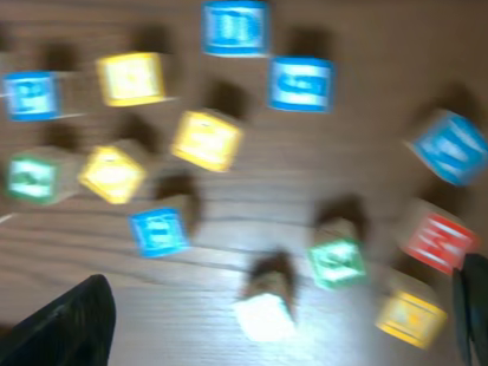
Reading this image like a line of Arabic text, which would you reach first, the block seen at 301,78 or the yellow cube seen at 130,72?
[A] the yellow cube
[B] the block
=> [B] the block
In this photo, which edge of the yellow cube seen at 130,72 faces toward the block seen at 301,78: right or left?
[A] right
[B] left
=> [A] right
